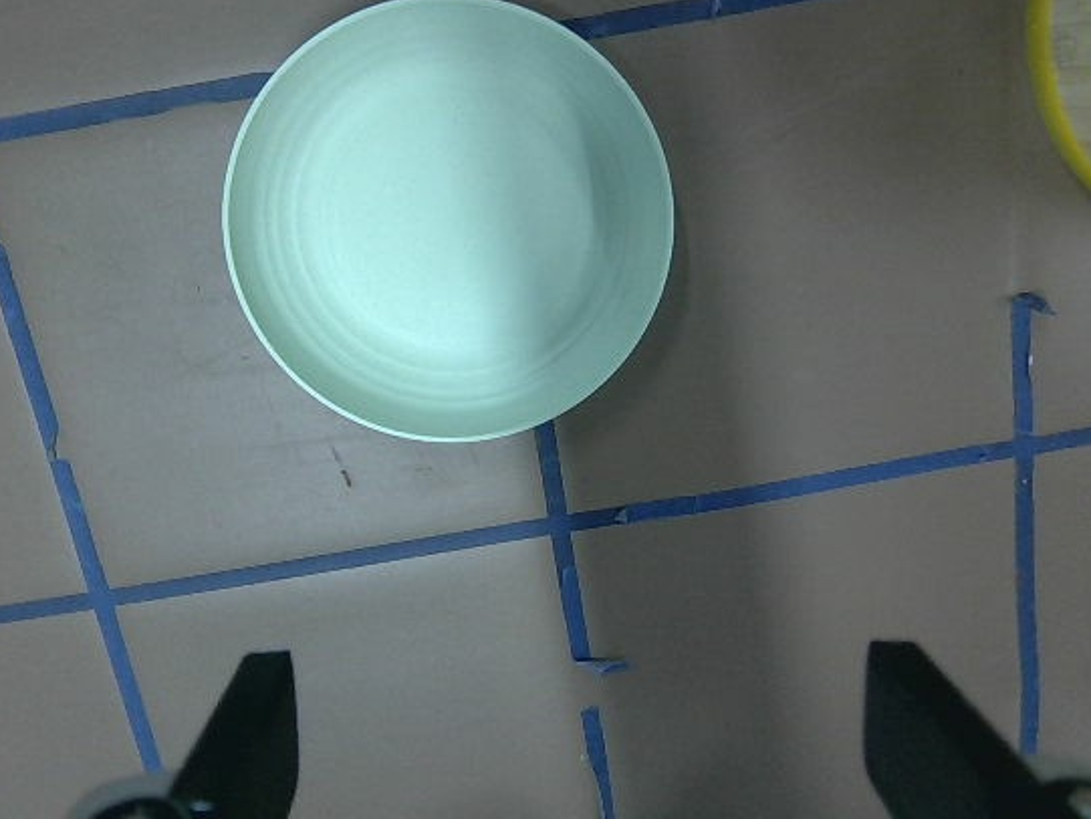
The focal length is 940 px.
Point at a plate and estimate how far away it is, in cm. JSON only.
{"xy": [448, 218], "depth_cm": 43.5}
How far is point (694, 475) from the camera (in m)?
0.479
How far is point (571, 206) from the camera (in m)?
0.432
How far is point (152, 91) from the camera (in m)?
0.421
